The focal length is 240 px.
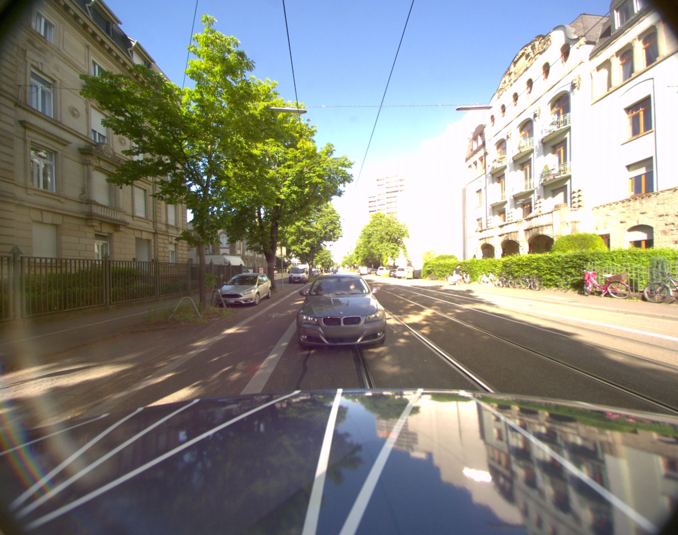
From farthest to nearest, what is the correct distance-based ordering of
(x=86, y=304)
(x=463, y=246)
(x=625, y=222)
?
1. (x=463, y=246)
2. (x=625, y=222)
3. (x=86, y=304)

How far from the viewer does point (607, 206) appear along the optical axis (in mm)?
15151

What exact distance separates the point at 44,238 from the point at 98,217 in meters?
2.65

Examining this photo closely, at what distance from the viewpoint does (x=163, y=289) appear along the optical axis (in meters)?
12.3

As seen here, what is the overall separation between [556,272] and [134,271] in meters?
20.4

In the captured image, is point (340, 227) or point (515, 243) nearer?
point (515, 243)

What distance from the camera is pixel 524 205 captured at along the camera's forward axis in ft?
71.5

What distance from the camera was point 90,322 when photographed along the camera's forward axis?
7692 millimetres

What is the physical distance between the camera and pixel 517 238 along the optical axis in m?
20.1

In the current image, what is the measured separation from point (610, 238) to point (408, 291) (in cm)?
1291

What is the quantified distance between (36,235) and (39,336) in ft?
32.0

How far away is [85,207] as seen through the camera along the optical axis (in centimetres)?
1388

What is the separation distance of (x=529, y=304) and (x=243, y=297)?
12.2 m

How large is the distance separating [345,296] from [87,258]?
16941 mm

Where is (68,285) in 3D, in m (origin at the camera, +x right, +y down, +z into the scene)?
(-9.85, 0.56, 8.63)

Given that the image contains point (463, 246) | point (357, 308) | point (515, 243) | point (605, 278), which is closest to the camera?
point (357, 308)

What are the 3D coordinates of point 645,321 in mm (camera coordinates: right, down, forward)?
(8845, 1498, 6898)

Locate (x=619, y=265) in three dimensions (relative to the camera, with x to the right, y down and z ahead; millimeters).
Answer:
(12656, -207, 10812)

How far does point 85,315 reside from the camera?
320 inches

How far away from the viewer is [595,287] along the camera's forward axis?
10171mm

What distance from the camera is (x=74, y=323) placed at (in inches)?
298

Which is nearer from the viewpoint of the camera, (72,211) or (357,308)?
(357,308)

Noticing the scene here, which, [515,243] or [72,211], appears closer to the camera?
[72,211]
